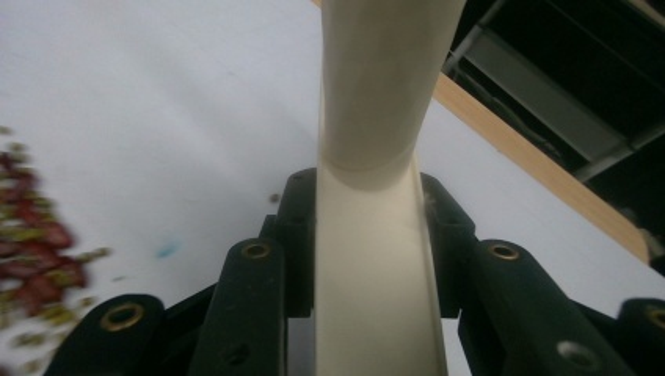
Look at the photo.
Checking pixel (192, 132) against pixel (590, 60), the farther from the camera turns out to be pixel (590, 60).
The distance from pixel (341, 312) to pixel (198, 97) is 19 centimetres.
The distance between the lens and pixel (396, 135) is 8 centimetres.
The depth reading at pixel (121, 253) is 15 centimetres.
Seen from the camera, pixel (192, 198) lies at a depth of 18 centimetres.
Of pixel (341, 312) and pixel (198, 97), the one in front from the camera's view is pixel (341, 312).
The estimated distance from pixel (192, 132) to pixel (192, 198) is 5 centimetres.
